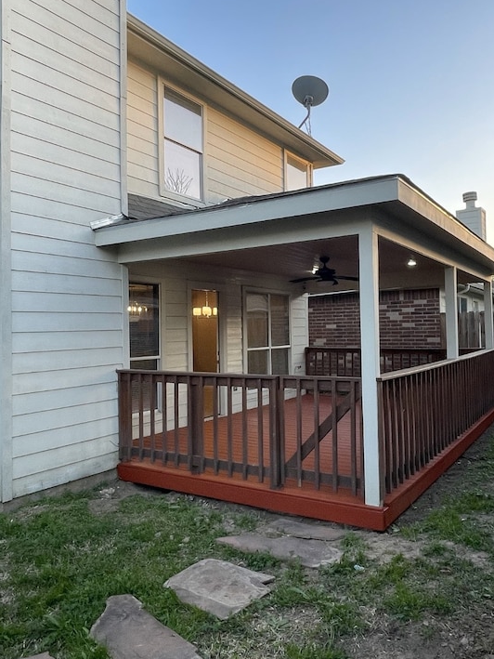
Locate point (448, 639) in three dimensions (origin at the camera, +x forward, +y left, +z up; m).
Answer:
(2.55, -0.99, -1.53)

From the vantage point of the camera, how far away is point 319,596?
2.96 m

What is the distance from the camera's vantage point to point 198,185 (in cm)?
727

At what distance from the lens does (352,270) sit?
26.9 ft

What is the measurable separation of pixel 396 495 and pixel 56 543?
264 cm

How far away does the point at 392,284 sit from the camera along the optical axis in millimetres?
8262

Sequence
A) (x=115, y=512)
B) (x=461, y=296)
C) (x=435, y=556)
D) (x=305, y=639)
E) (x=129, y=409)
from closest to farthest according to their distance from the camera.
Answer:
(x=305, y=639) < (x=435, y=556) < (x=115, y=512) < (x=129, y=409) < (x=461, y=296)

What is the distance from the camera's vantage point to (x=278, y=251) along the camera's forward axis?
5.73 meters

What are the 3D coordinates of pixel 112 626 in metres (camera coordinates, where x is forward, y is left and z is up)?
(2.67, 0.71, -1.56)

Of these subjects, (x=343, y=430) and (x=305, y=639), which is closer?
(x=305, y=639)

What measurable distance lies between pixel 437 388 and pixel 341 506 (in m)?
2.12

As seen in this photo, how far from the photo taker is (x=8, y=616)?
2.78 meters

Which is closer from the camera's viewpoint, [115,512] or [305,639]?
[305,639]

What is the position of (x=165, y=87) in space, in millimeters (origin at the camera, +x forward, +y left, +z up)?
(6694, 1112, 3302)

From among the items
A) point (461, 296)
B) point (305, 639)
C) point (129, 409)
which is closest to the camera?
point (305, 639)

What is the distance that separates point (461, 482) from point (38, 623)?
4090 mm

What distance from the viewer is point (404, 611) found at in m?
2.79

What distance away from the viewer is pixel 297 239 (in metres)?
4.32

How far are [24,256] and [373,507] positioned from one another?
3.69 m

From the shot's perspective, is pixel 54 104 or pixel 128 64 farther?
pixel 128 64

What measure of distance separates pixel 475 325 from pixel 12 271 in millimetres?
9506

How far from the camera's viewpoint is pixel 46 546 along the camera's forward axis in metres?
3.65

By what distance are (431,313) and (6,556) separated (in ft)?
31.0
